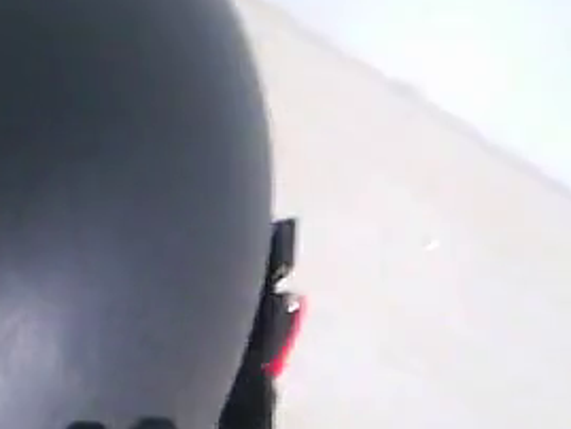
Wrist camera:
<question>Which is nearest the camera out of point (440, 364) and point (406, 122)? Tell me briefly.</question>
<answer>It's point (440, 364).</answer>
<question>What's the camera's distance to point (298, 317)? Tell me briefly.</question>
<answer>22.5 in, roughly.</answer>
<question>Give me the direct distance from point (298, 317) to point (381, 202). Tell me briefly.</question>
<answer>About 4.1 in.</answer>
